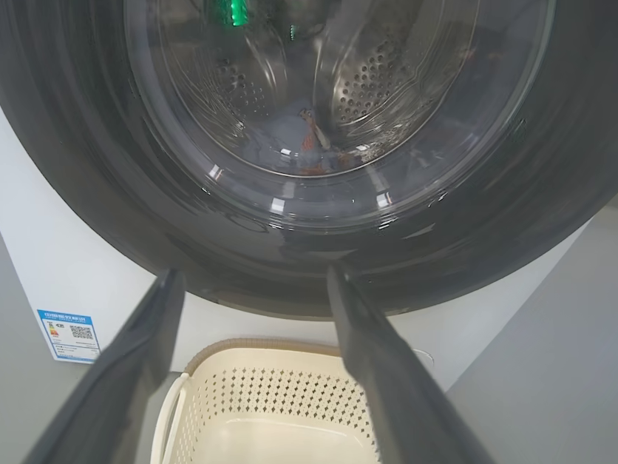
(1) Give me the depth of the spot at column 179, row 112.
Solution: 10.9in
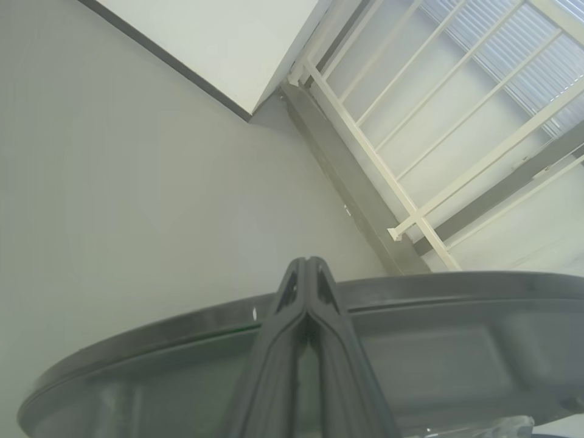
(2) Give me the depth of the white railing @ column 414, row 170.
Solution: 43.6in
